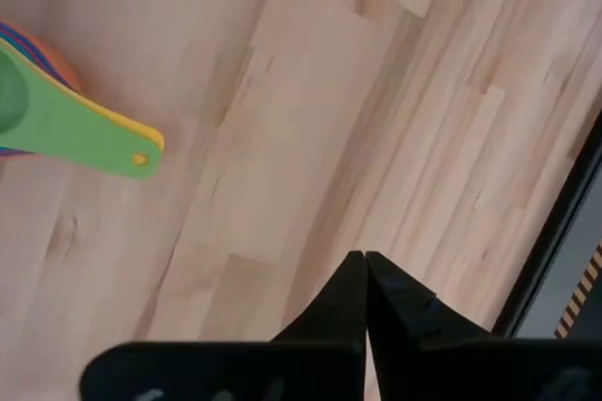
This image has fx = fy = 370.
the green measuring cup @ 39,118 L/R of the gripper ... left
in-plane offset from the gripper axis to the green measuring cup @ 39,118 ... left: 187 mm, up: 27 mm
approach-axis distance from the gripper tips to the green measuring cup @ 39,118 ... 124 mm
